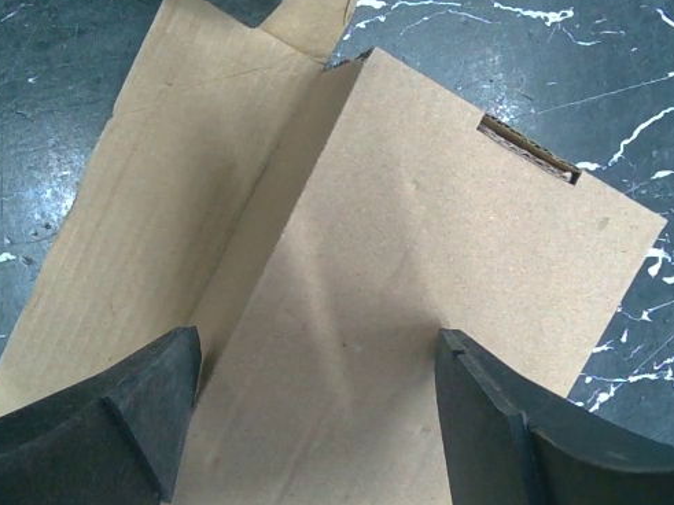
(1) The paper box at [422, 227], left of the hand or right of it?
Solution: right
(2) Along the tool's pointing axis, how far past the tip is the paper box at [422, 227] (m)? Digits only.
Solution: 0.017
